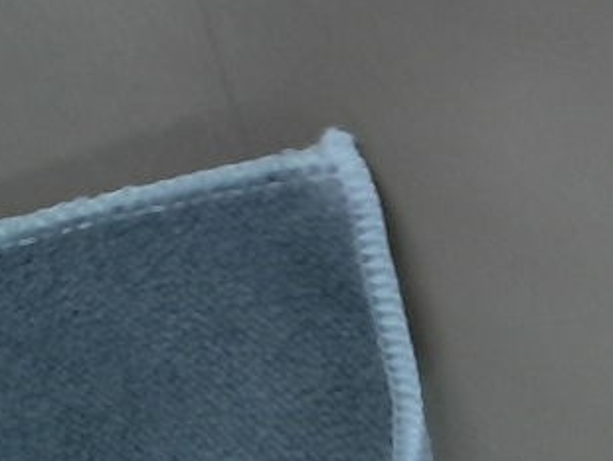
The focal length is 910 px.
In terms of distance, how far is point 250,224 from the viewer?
18.2 cm

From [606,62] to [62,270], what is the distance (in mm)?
114

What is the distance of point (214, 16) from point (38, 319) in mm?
71

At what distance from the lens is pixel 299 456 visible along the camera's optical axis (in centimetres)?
18.5

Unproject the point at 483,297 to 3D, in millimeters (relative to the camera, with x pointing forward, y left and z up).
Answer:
(188, -35, -13)

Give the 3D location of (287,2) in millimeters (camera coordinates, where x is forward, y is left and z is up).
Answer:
(177, 4, 44)

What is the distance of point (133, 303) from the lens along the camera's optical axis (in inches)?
7.21

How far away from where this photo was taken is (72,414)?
0.185m

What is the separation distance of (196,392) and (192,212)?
3.6 cm

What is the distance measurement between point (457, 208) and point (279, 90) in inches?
1.67

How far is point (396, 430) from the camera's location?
18.4 cm

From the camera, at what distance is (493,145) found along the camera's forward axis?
0.182m

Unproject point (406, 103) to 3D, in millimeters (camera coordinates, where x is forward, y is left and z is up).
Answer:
(181, -19, 25)

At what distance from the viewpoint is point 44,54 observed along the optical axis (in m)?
0.180

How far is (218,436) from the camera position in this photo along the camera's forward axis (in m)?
0.185

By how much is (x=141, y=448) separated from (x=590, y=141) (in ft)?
0.354

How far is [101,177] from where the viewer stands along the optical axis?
184 mm

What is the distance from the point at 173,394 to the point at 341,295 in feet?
0.130
